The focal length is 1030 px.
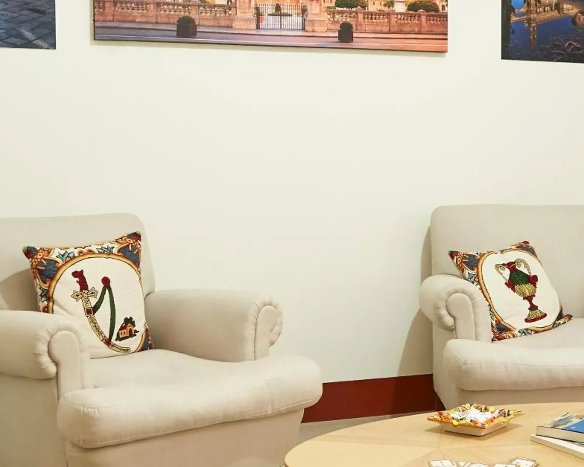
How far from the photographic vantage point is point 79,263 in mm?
3416

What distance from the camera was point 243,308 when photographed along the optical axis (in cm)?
330

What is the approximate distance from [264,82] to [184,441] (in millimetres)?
1778

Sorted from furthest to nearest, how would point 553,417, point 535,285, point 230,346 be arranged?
point 535,285, point 230,346, point 553,417

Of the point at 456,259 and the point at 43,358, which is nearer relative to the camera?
the point at 43,358

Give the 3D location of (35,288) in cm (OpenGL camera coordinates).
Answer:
(-83, -18, -344)

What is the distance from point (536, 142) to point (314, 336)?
1.35 meters

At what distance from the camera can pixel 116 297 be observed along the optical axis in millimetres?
3441

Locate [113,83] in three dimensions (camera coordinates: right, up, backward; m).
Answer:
(-0.68, 0.58, -4.05)

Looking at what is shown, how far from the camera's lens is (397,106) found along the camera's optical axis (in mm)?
4390

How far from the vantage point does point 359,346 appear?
172 inches

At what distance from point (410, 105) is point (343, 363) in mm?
1143

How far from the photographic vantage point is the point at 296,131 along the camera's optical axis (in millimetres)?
4264

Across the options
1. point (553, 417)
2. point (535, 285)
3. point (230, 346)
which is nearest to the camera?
point (553, 417)

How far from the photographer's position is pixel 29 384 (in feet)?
9.69

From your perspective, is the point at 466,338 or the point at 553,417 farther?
the point at 466,338

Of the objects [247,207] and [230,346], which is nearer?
[230,346]

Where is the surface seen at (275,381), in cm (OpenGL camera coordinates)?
(-5, -44, -307)

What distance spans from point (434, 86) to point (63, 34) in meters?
1.55

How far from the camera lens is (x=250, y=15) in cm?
420

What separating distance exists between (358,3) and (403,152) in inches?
25.8

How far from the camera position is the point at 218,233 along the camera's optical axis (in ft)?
13.7

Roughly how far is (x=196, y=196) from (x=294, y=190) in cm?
40
